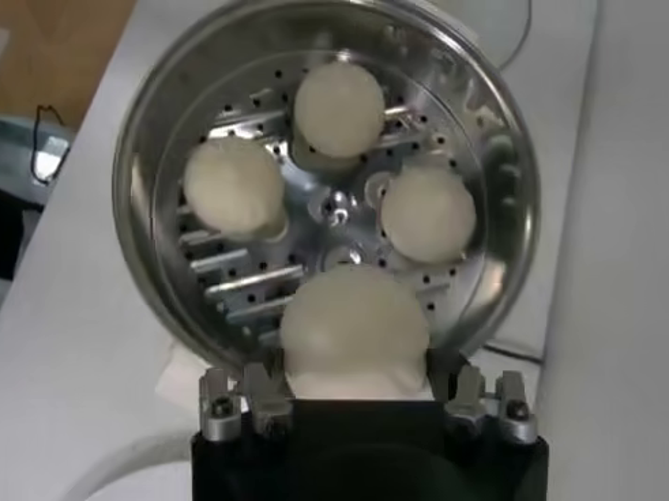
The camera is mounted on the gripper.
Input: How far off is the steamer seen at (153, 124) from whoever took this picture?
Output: Estimated at 324 millimeters.
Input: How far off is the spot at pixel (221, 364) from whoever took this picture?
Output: Estimated at 284 millimeters.
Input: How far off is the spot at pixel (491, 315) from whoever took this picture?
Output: Estimated at 313 millimeters.
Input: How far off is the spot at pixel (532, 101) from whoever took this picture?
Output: Estimated at 607 millimeters.
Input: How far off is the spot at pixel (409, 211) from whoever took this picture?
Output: Estimated at 347 millimeters.
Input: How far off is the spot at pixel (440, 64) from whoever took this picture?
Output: Estimated at 365 millimeters.
